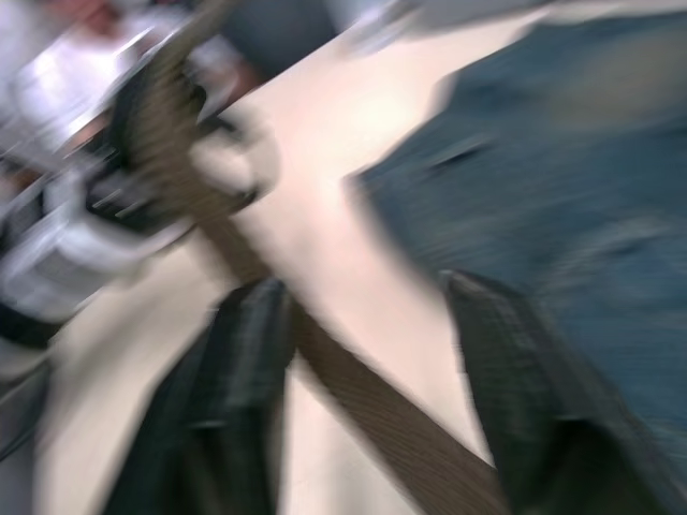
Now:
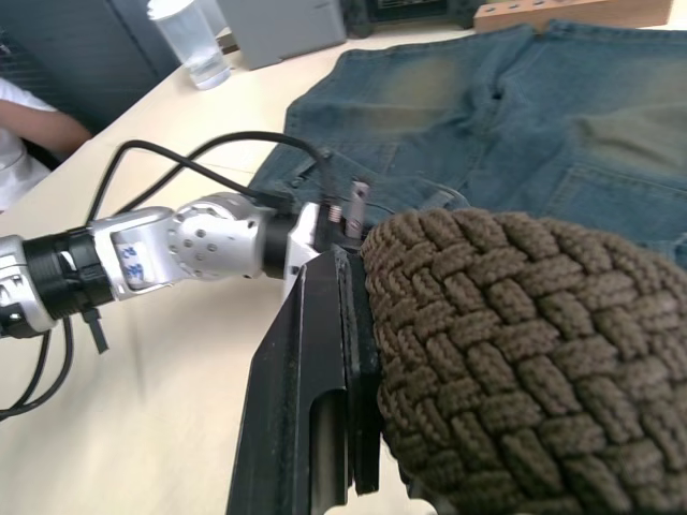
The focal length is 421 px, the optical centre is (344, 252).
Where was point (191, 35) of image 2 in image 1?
out of view
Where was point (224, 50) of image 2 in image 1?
[397, 14]
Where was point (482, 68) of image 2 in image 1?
out of view
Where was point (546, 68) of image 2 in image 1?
out of view
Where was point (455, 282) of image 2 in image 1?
moved
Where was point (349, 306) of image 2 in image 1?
moved
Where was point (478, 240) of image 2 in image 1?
moved
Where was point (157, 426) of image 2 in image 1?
hidden
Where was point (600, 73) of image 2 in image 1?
out of view
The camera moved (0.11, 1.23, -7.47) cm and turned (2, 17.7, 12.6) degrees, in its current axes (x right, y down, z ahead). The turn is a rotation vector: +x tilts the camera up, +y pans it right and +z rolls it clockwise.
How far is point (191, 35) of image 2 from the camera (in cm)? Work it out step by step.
In image 1: out of view, so can't triangulate
Depth by eye ≈ 65.9 cm
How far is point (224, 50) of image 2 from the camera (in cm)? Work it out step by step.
In image 1: (397, 14)
Lens distortion: small
With the camera's turn undone = (397, 14) rotated by (-2, -17.7, -12.6) degrees = (214, 35)
Parallax in y = 35 - 50 = -15 px
Pixels from centre = 35 - 252 = -217 px
Depth = (focal length · move down - pixels from centre · move ahead) / parallax = (421 · 1.23 - (-217) · (-7.47)) / (-15) = (517.83 - 1620.99) / (-15) = -1103.16 / (-15) = 73.5 cm
